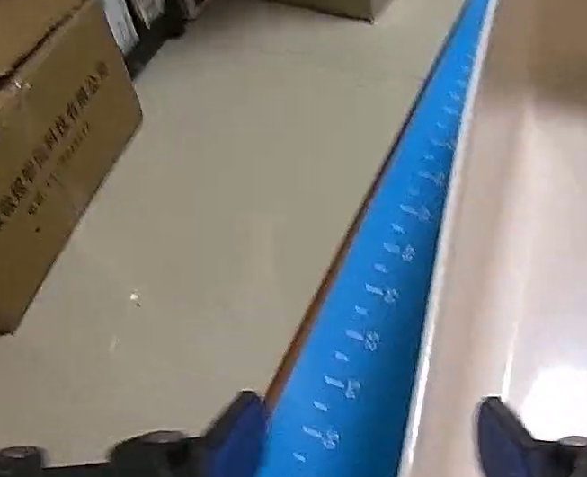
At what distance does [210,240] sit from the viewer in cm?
84.6

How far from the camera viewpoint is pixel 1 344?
2.606 ft

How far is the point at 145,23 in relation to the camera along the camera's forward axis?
101.3 centimetres

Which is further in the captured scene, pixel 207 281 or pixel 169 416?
pixel 207 281

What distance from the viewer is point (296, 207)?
859mm

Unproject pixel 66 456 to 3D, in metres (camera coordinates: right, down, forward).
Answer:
(-0.266, 0.246, 0.708)

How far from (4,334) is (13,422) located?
121 millimetres

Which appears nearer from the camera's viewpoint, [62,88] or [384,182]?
[384,182]

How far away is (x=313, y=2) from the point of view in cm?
107.7

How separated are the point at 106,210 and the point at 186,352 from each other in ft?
0.818

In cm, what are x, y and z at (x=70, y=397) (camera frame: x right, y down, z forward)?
(-26.8, 18.5, 74.8)

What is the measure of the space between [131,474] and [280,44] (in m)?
1.018

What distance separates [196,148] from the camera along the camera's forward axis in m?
0.934

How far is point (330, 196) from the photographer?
2.831 feet

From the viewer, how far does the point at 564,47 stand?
27.3 centimetres

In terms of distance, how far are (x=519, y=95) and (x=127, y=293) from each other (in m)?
0.636

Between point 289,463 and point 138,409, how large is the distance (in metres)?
0.559

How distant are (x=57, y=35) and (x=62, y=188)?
0.640ft

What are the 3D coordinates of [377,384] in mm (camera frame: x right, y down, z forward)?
(28, 50, 225)

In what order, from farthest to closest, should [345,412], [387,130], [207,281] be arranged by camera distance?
[387,130] → [207,281] → [345,412]

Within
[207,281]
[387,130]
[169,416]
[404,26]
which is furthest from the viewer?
[404,26]

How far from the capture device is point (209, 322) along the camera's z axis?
78.1 centimetres

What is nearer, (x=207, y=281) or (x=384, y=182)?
(x=384, y=182)
